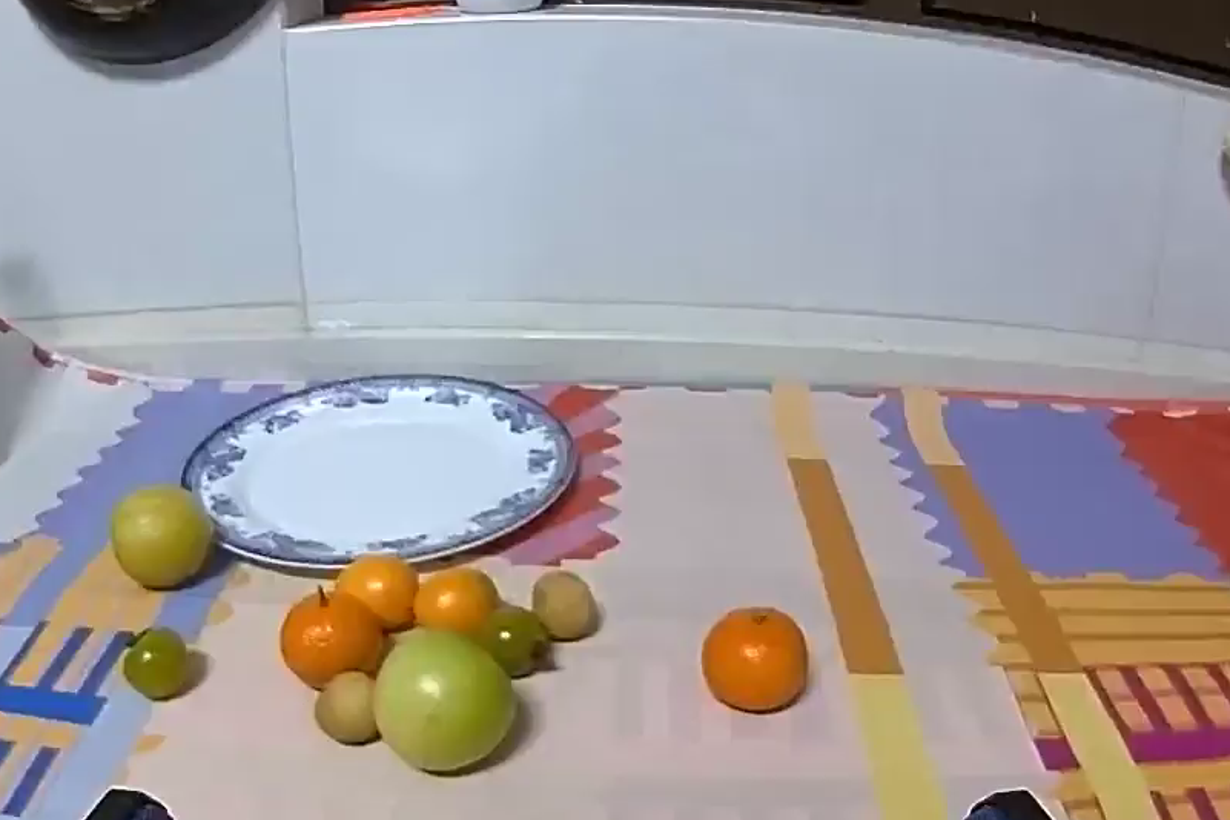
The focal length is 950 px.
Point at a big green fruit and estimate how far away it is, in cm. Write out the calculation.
Position in the image: (444, 699)
Endpoints: (373, 691), (519, 713)
Size in pixels = √((519 - 373)² + (713 - 691)²) = 148 px
Physical size ≈ 5.1 cm
Distance = focal length · physical size / size in pixels = 950 · 5.1 / 148 = 32.7 cm
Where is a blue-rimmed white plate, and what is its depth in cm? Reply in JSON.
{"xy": [380, 469], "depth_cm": 52.6}
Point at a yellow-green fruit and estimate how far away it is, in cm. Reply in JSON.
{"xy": [160, 538], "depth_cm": 40.6}
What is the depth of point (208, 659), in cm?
38.1
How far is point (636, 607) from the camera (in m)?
0.416
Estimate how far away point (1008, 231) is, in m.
0.548
